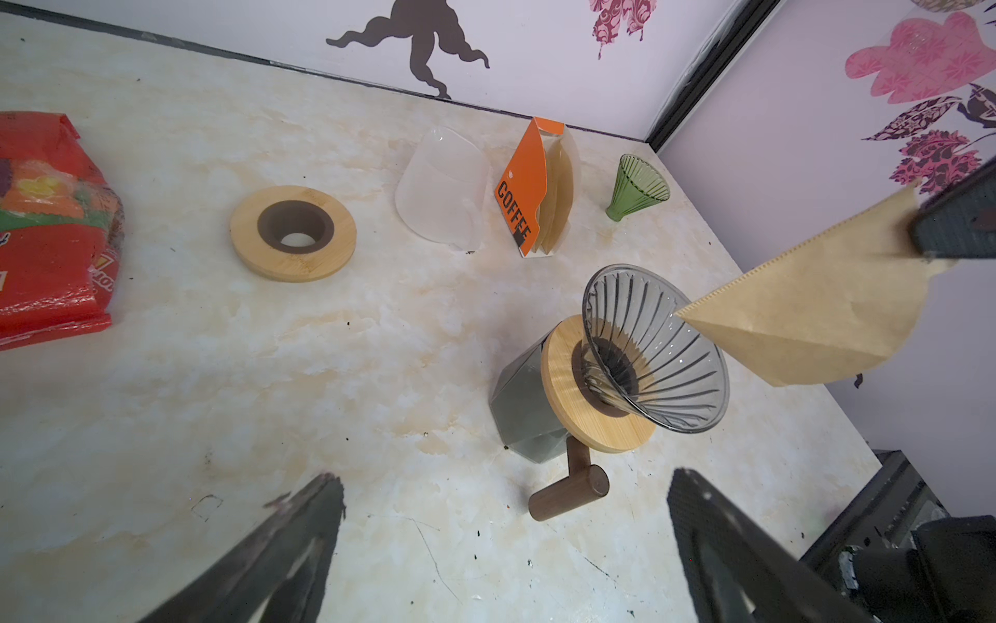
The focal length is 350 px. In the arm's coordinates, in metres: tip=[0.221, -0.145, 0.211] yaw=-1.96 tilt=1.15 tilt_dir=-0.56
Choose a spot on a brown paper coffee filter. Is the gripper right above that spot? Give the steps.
Brown paper coffee filter: at (821, 312)
Where the gripper would land: (395, 550)
Offset right in the image ≈ 0.154 m
Offset up in the image ≈ 0.077 m
Image right, in the arm's axes = (cos(yaw), sin(yaw)) = (cos(-1.96), sin(-1.96)) = (-0.379, -0.925)
Image up, in the arm's axes = (-sin(yaw), cos(yaw)) = (0.925, -0.379)
Move = offset right · image right + offset up · image up = 0.154 · (-0.379, -0.925) + 0.077 · (0.925, -0.379) = (0.013, -0.172) m
New position = tip + move = (0.221, -0.145) + (0.013, -0.172) = (0.234, -0.317) m
Distance to move = √(0.013² + (-0.172)²) = 0.172 m
Lined up (within 0.02 m)? 0.172 ≥ 0.02, so no
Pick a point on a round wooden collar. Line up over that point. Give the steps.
Round wooden collar: at (610, 429)
Where the gripper would land: (395, 550)
Offset right in the image ≈ 0.120 m
Offset up in the image ≈ 0.060 m
Image right, in the arm's axes = (cos(yaw), sin(yaw)) = (cos(-1.96), sin(-1.96)) = (-0.379, -0.925)
Image up, in the arm's axes = (-sin(yaw), cos(yaw)) = (0.925, -0.379)
Move = offset right · image right + offset up · image up = 0.120 · (-0.379, -0.925) + 0.060 · (0.925, -0.379) = (0.010, -0.134) m
New position = tip + move = (0.221, -0.145) + (0.010, -0.134) = (0.231, -0.279) m
Distance to move = √(0.010² + (-0.134)²) = 0.134 m
Lined up to begin with (within 0.02 m)? 0.134 ≥ 0.02, so no
